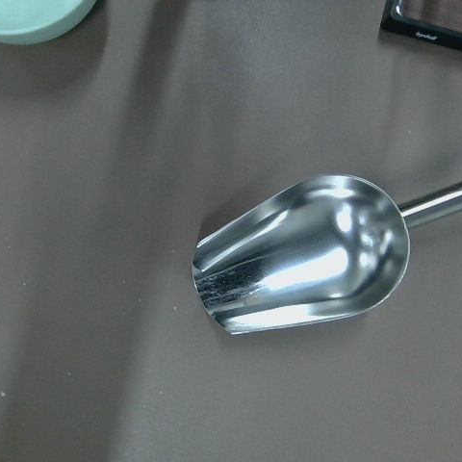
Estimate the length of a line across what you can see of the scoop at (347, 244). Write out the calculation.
Physical size ≈ 9.9 cm
Opposite edges: (336, 175), (358, 314)
Size in the image = √((358 − 336)² + (314 − 175)²) = 141 px
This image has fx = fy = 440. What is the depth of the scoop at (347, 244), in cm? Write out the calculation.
Depth = focal length × physical size / size in the image = 440 × 9.9 / 141 = 30.9 cm
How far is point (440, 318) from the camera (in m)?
0.34
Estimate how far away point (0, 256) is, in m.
0.34
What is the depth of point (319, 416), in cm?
33.1
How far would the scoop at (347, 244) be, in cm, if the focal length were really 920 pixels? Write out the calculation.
Depth = focal length × physical size / size in the image = 920 × 9.9 / 141 = 64.6 cm
